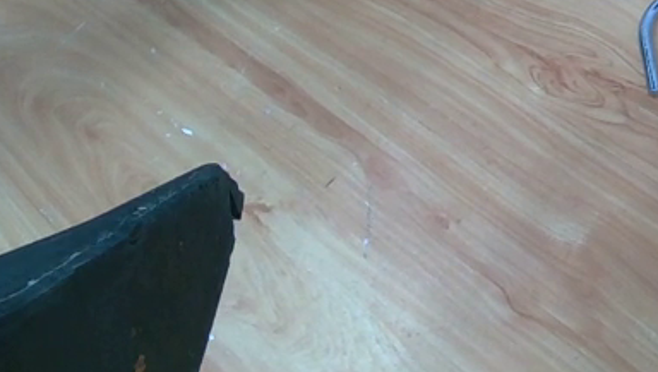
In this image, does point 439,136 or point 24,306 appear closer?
point 24,306

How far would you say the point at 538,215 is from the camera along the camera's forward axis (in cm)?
37.2

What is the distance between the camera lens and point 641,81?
367 mm

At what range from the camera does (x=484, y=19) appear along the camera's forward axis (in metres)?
0.417

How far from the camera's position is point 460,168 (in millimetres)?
397

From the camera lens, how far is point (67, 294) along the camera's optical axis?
3.97 inches

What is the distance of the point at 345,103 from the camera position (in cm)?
43.9

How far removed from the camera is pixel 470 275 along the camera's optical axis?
1.241 feet

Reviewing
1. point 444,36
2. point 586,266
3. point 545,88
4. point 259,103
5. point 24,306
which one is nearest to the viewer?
point 24,306

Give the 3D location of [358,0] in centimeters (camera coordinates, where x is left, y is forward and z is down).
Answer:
(-1.9, 45.7, -11.6)

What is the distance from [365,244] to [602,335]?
133mm

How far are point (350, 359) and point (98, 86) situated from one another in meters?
0.256

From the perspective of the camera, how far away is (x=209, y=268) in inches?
5.76

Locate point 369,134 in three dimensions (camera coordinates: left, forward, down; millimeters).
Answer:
(-24, 426, -30)

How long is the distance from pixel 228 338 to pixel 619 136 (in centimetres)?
23.5

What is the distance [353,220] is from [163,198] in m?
0.287

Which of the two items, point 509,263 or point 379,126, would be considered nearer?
point 509,263

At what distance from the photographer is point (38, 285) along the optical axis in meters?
0.099

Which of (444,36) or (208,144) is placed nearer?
(444,36)

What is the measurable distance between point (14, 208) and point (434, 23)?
0.290 m

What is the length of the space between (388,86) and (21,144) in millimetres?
254

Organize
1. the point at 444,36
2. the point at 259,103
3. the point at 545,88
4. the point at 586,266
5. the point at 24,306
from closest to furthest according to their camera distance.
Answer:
1. the point at 24,306
2. the point at 586,266
3. the point at 545,88
4. the point at 444,36
5. the point at 259,103

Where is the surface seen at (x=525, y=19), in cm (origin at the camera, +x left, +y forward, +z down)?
(-11.3, 40.6, -9.5)
